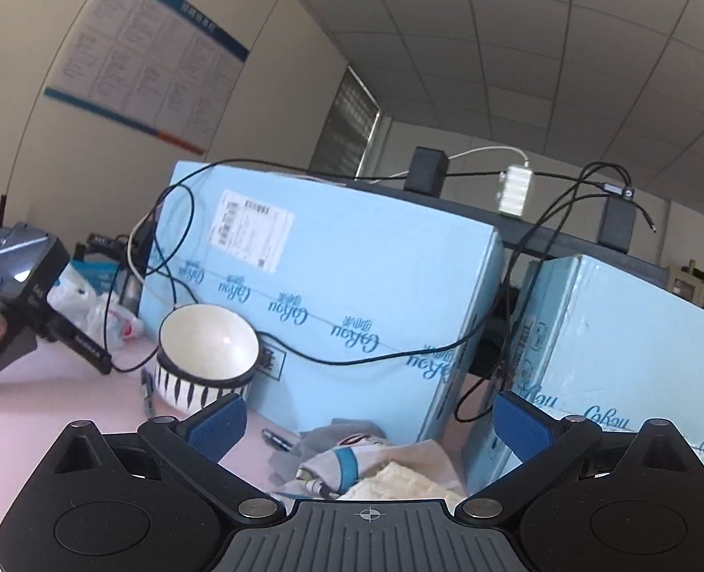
How far does the camera sit from the printed chart seen at (150, 68) in metres? Digits only. -> 1.5
If I'm looking through this camera, how far away is the big light-blue carton seen at (350, 278) in metres? Digits only. -> 0.4
Find the depth of the point at (113, 160). Use metres. Digits only. -> 1.6
